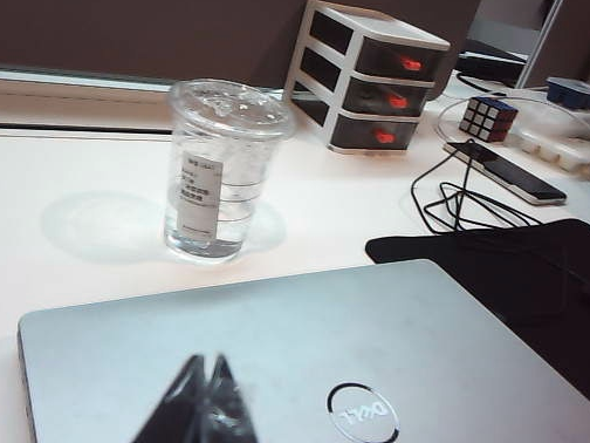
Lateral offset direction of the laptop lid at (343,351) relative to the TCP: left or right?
The laptop lid at (343,351)? right.
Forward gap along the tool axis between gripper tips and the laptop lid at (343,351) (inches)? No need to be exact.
7 in forward.
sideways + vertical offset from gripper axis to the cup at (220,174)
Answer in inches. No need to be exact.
To center the cup at (220,174) on the tool axis, the gripper moves 1 in left and 4 in down.
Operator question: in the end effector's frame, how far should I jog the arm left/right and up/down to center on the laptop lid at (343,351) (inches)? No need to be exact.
Move the gripper 2 in right and 7 in down.
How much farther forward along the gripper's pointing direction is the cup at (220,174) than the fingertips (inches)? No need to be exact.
Around 10 in to go.
